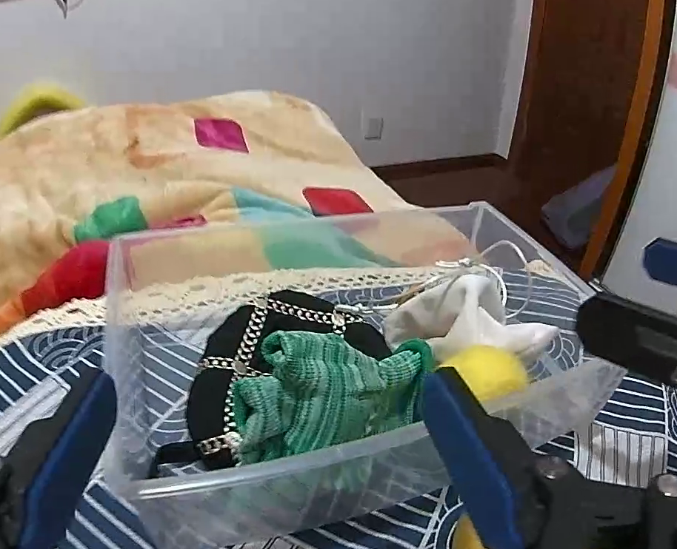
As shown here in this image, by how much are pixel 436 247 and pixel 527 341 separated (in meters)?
0.127

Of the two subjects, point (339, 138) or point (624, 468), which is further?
point (339, 138)

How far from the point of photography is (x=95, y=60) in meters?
1.153

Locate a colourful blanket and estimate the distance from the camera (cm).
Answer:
(152,175), 57.2 cm

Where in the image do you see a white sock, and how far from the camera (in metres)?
(464, 316), 0.222 metres

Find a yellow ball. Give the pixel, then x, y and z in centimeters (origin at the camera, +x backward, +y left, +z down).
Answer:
(489,371), at (-18.5, -6.6, 4.2)

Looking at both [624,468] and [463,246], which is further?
[463,246]

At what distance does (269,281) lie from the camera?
0.329 m

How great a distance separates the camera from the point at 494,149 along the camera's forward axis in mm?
2335

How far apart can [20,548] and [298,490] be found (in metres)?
0.111

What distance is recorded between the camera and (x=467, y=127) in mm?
2145

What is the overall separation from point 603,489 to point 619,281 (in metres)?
1.463

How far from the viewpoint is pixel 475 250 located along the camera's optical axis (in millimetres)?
327

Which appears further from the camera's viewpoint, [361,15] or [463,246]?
[361,15]

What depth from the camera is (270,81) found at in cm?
150.9

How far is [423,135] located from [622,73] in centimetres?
99.8

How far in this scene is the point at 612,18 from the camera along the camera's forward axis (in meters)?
1.476

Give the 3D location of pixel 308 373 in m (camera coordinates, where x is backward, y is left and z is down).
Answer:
(-0.148, 0.009, 0.033)

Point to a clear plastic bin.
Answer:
[197,508]

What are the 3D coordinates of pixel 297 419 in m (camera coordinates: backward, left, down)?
(-0.150, 0.013, 0.050)

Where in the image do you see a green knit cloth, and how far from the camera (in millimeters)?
(315,390), 149 millimeters

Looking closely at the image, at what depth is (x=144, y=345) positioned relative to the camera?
0.262 meters
